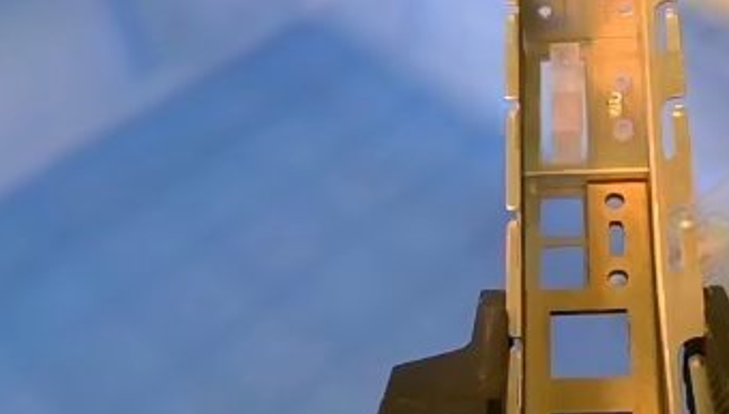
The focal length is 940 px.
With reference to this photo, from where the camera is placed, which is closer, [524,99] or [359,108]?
[524,99]

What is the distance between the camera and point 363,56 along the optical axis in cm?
36.6

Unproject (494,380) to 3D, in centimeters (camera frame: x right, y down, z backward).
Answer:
(1.9, 2.5, -13.4)

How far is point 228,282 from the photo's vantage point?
29.9 cm

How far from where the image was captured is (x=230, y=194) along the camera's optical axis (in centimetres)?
32.4

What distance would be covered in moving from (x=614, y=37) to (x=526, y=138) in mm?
29

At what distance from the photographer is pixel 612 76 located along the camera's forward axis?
0.601 ft

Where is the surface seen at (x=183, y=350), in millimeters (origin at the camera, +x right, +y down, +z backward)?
(-51, 42, -283)

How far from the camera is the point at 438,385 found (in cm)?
13.5

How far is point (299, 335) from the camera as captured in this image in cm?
28.2

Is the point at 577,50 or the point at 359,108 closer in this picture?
the point at 577,50

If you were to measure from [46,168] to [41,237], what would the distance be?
0.032 m

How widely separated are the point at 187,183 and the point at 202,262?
0.118 ft

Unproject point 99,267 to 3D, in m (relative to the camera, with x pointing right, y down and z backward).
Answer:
(-0.079, 0.020, -0.308)

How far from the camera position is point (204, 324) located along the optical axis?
28.8 centimetres

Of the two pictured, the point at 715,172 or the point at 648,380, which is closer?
the point at 648,380

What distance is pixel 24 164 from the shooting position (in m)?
0.336

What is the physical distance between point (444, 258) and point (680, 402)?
6.12 inches

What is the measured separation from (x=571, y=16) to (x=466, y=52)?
14.4 cm

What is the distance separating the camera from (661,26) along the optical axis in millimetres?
183

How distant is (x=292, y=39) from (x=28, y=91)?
0.317 feet
